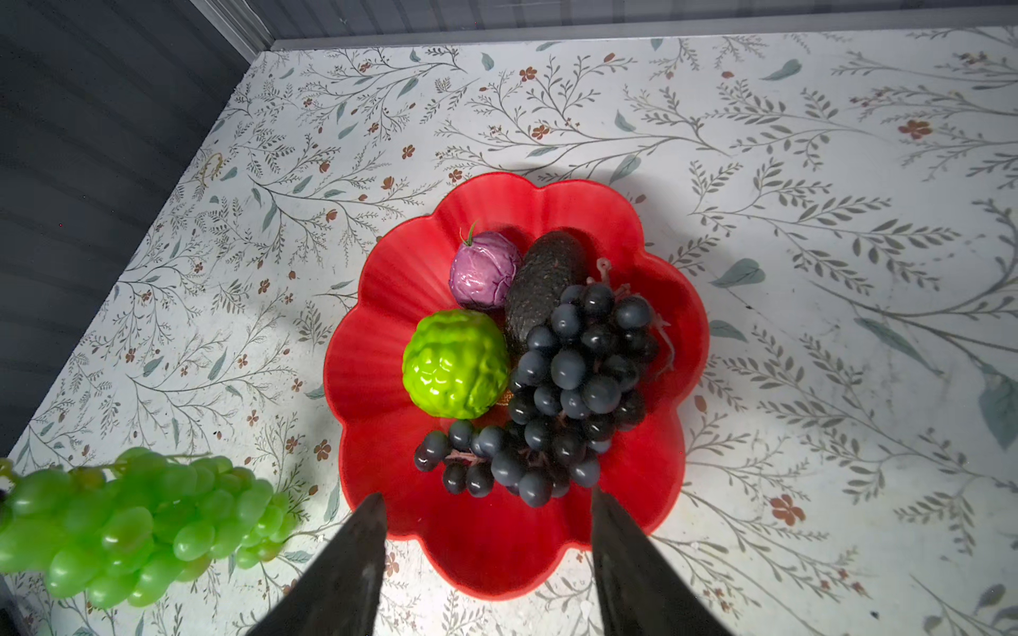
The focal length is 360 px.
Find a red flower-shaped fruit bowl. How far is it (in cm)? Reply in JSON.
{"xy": [493, 544], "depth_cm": 21.1}
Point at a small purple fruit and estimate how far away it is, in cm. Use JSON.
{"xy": [485, 263], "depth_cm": 24.8}
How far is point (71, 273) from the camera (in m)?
0.501
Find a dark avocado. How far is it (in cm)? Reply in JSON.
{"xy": [553, 268], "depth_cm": 23.0}
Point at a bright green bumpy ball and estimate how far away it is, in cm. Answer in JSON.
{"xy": [454, 354], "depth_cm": 21.5}
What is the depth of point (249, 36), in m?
0.602
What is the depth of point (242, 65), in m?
0.617
